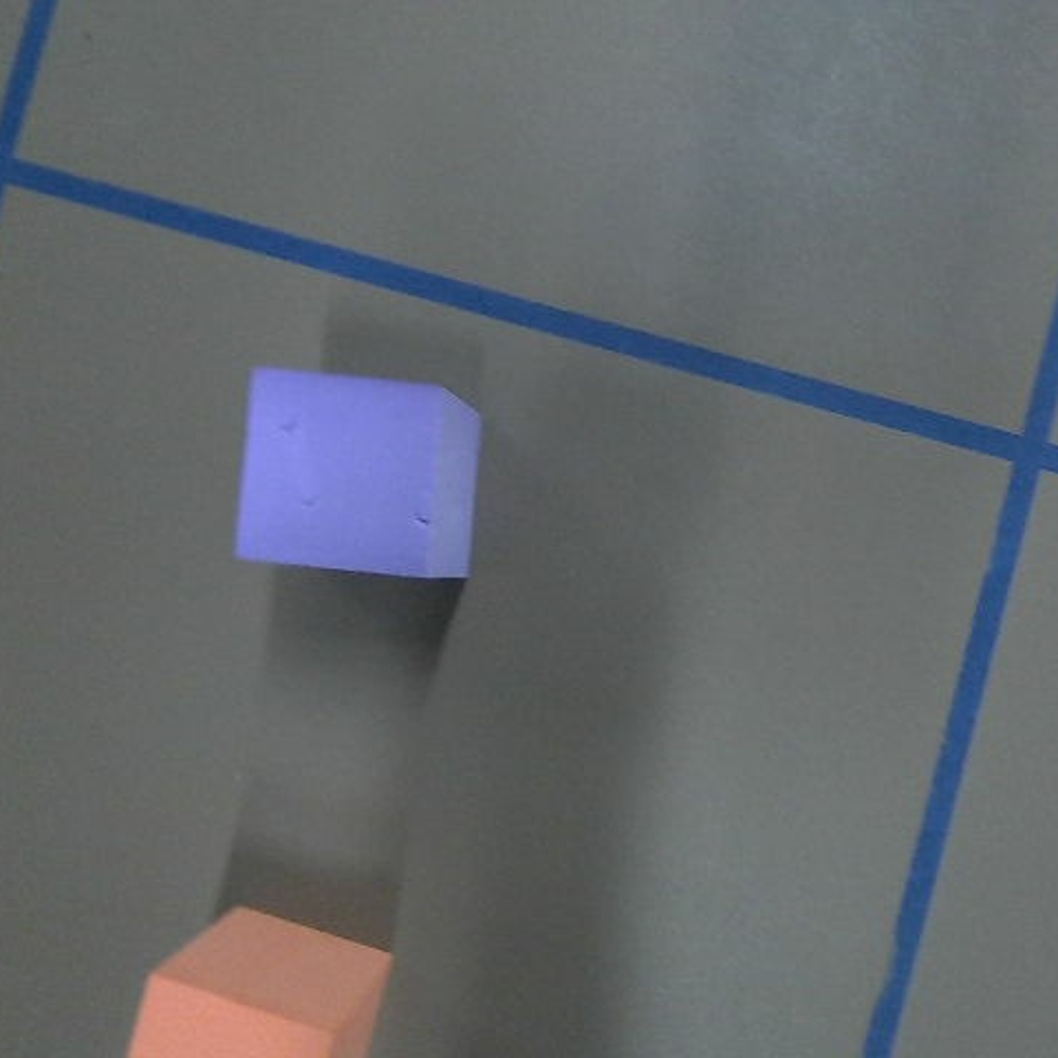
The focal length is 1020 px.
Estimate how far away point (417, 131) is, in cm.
38.4
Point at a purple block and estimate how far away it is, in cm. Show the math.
Location: (358, 463)
Endpoints: (245, 463), (474, 485)
Span in the image = √((474 − 245)² + (485 − 463)²) = 230 px
Physical span ≈ 7.6 cm
Distance from the camera = focal length × physical span / span in the image = 1020 × 7.6 / 230 = 33.7 cm
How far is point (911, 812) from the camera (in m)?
0.37
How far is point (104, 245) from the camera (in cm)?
38.6
